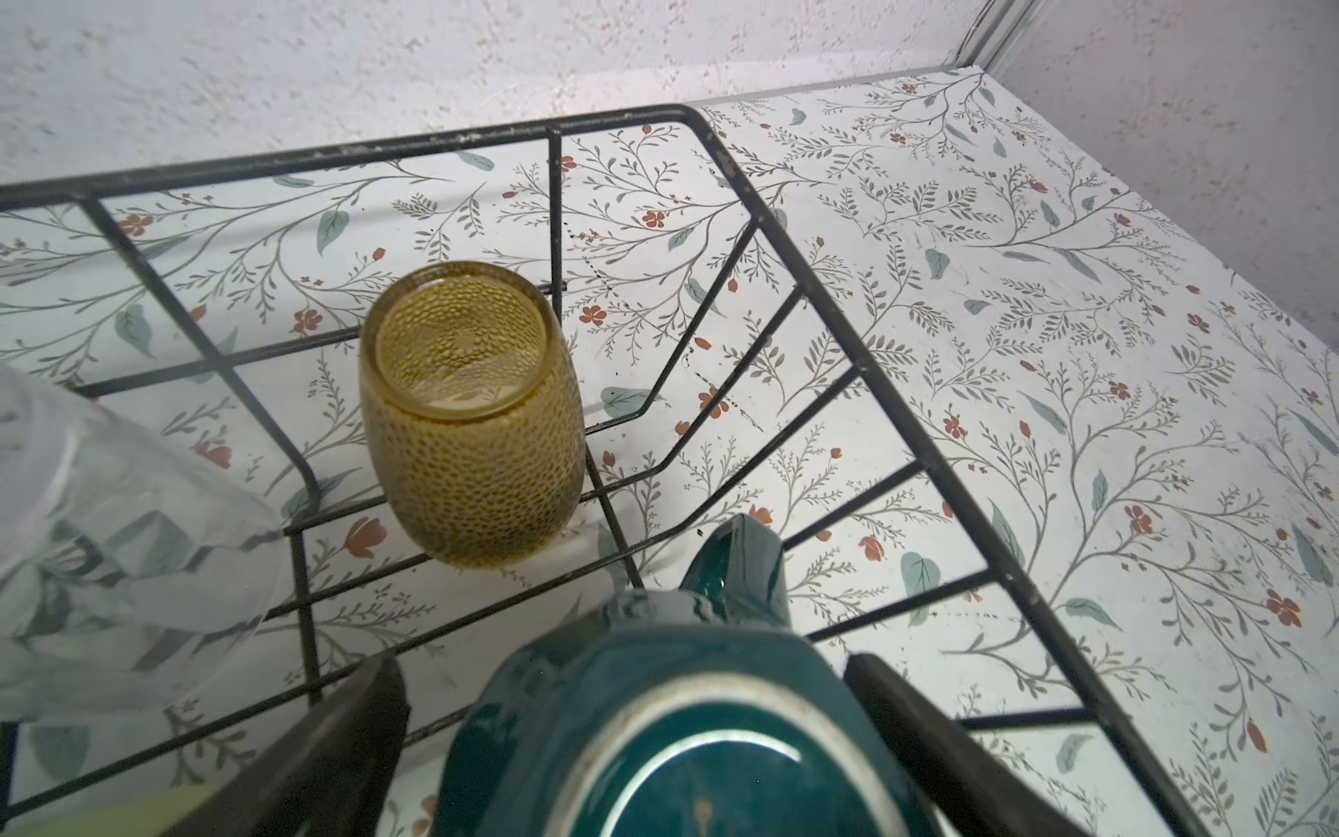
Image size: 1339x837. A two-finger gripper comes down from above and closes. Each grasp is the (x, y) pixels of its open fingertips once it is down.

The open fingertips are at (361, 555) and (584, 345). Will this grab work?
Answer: Yes

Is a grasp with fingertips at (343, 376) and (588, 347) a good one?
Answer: Yes

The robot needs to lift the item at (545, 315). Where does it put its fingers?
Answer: [[330, 469], [607, 401]]

